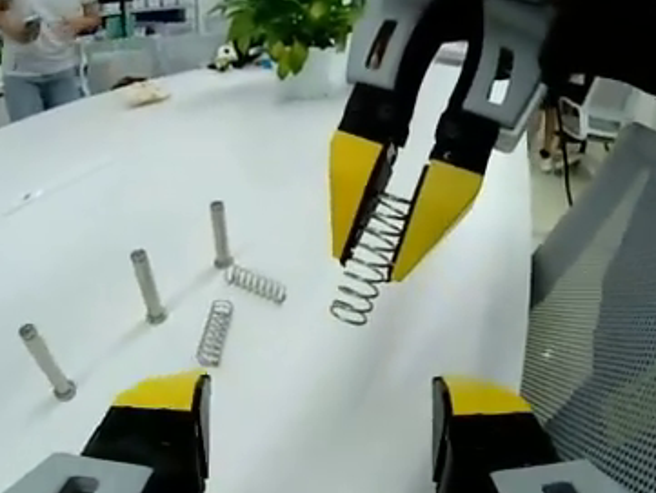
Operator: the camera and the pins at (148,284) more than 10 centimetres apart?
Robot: yes
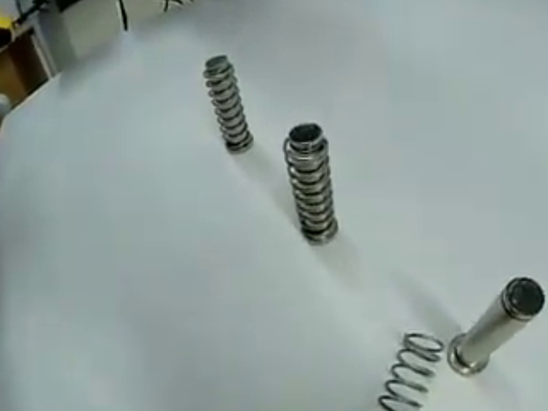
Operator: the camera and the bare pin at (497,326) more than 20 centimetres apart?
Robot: no
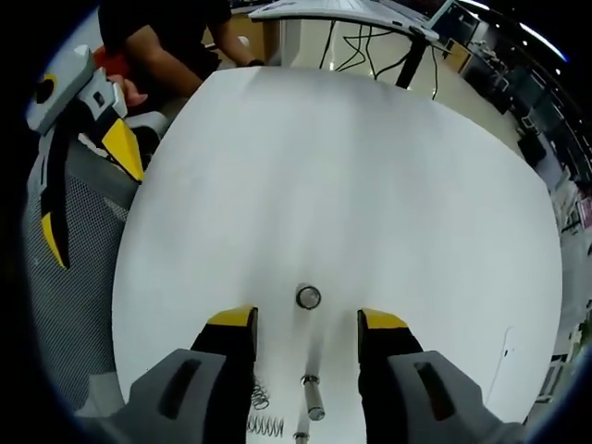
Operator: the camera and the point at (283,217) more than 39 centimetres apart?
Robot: no
